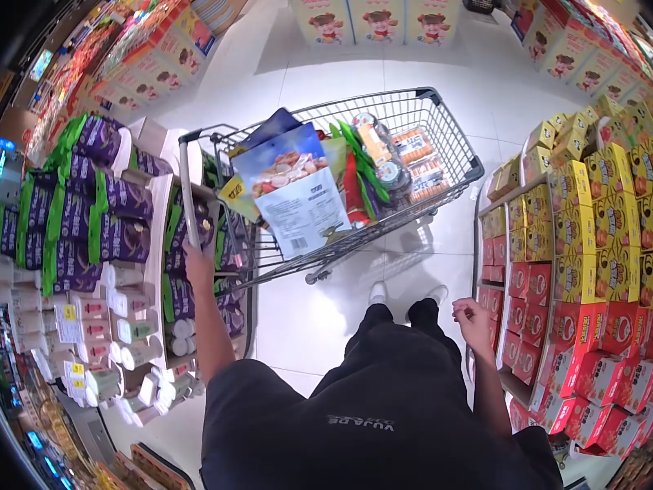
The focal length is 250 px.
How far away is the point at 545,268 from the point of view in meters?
0.58

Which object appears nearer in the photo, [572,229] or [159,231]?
[572,229]

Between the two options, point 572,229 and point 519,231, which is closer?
point 572,229

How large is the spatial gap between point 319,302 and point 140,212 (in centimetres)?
104.5

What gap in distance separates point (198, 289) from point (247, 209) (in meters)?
0.26

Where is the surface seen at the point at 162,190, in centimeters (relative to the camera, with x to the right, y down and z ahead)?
(-65.3, -21.9, 82.7)

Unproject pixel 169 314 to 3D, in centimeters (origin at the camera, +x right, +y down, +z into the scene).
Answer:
(-65.9, 28.1, 86.9)

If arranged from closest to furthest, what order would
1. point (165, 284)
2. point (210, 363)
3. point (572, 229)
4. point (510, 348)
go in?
point (210, 363) → point (572, 229) → point (510, 348) → point (165, 284)

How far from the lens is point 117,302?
25.15 inches

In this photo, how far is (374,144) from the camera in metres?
0.70

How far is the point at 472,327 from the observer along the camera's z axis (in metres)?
0.43

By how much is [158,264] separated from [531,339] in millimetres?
1384

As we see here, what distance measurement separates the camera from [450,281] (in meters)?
1.26

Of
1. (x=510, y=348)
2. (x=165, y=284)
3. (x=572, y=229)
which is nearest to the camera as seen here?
(x=572, y=229)

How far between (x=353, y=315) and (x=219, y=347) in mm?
1083

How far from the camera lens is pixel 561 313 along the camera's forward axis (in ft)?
1.47

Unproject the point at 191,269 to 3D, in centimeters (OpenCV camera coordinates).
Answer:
(-31.5, 5.4, 52.2)

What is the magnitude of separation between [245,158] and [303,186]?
0.532 ft

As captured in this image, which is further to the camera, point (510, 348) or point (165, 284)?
point (165, 284)

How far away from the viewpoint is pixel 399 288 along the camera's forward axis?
133.2 cm

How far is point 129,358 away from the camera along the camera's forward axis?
2.043 ft

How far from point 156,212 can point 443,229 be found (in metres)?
1.43

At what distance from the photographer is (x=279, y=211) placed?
2.102ft
